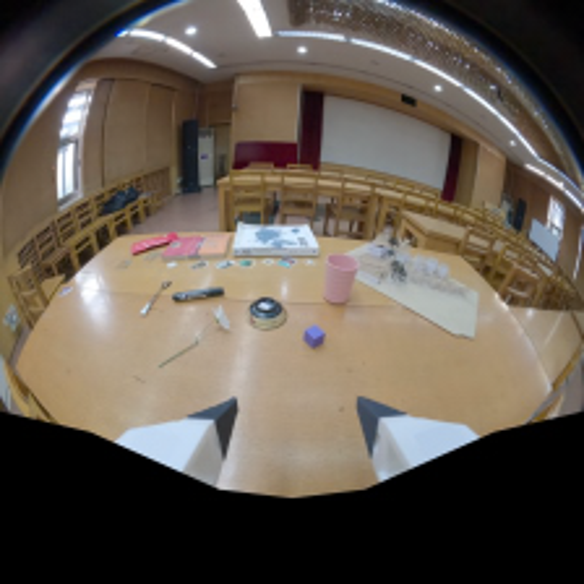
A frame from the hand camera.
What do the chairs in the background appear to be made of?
The chairs appear to be made of wood.
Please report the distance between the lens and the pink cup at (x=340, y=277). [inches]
20.4
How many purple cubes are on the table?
There is one purple cube on the table.
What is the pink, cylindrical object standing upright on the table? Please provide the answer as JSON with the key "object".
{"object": "cup"}
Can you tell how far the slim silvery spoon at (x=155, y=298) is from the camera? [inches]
20.5
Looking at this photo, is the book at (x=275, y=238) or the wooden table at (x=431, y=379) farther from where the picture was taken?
book
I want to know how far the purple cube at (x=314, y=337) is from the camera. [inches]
16.8
